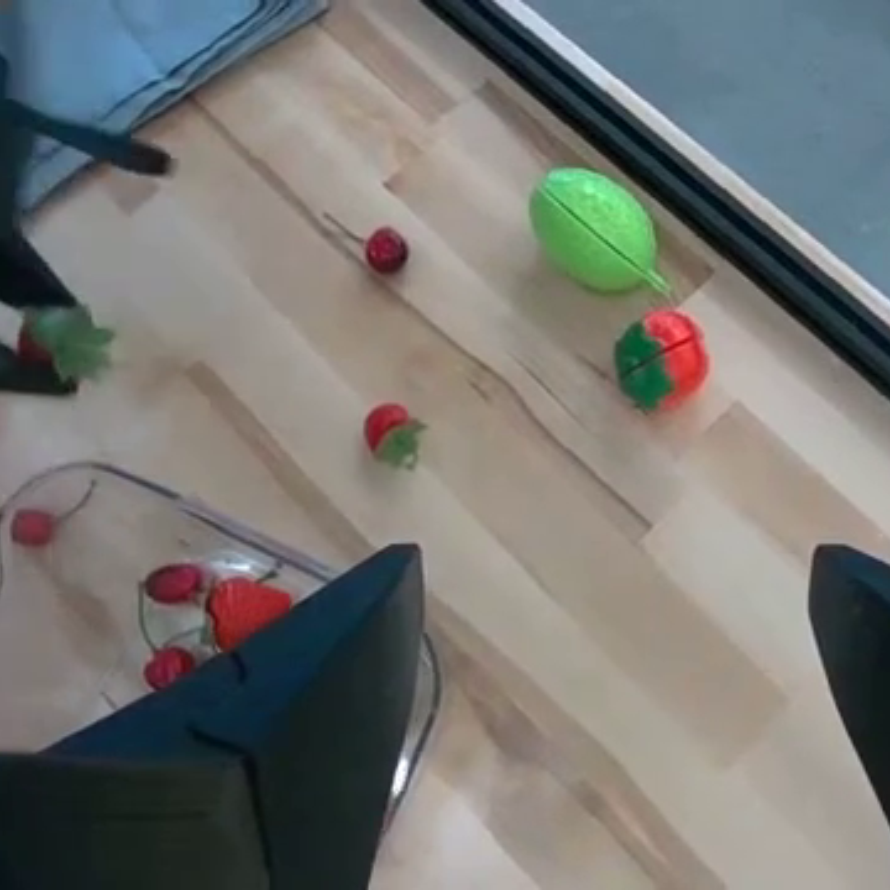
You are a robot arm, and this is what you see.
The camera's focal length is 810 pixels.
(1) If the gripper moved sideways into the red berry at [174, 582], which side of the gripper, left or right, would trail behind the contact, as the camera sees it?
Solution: right
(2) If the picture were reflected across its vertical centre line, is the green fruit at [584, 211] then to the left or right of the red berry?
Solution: left
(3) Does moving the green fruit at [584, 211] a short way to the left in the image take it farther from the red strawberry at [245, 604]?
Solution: no
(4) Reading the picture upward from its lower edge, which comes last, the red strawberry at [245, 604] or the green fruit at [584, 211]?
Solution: the green fruit
